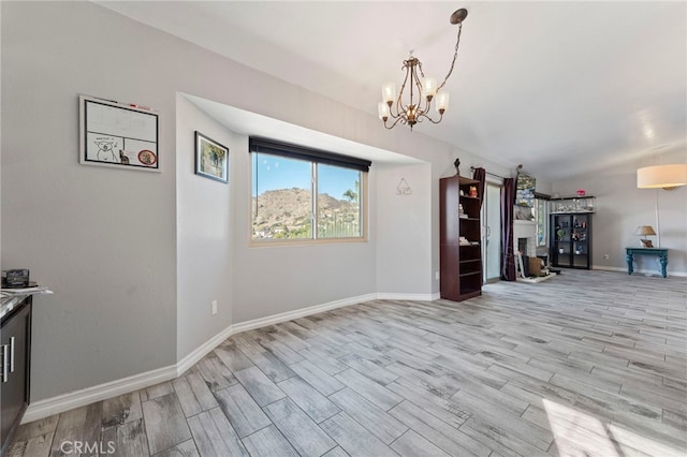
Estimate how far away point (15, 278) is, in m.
1.496
